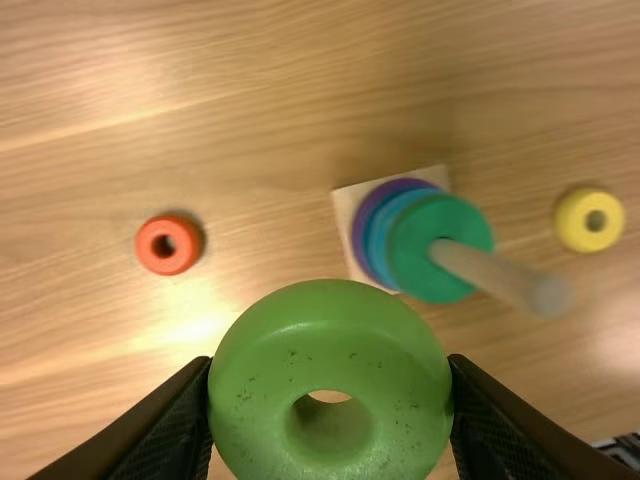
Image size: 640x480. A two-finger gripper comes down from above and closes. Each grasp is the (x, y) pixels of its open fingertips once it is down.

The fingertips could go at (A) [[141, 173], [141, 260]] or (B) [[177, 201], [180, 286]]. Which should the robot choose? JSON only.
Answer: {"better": "B", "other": "slips"}

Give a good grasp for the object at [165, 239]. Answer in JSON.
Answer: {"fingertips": [[152, 202], [190, 283]]}

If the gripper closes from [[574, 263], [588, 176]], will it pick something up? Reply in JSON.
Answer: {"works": true}

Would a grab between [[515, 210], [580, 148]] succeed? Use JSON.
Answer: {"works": false, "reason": "misses"}

